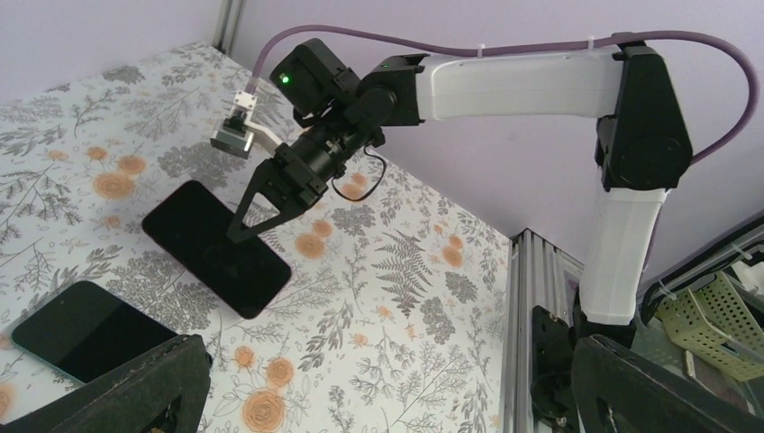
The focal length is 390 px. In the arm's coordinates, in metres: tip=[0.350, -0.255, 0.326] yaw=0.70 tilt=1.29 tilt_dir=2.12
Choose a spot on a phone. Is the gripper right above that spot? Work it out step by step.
Phone: at (242, 270)
Spot straight below the gripper: below the picture
Gap right in the picture ≈ -0.035 m
Gap up in the picture ≈ 0.213 m
Picture right, in the arm's axes = (cos(yaw), sin(yaw)) = (cos(0.70), sin(0.70)) = (0.765, 0.644)
Picture up, in the arm's axes = (-sin(yaw), cos(yaw)) = (-0.644, 0.765)
Move = gap right × picture right + gap up × picture up = -0.035 × (0.765, 0.644) + 0.213 × (-0.644, 0.765) = (-0.164, 0.140) m
Target = tip + move = (0.350, -0.255) + (-0.164, 0.140) = (0.186, -0.115) m
Distance to move = √((-0.164)² + 0.140²) = 0.216 m
Lined up (within 0.02 m)? 0.216 ≥ 0.02, so no
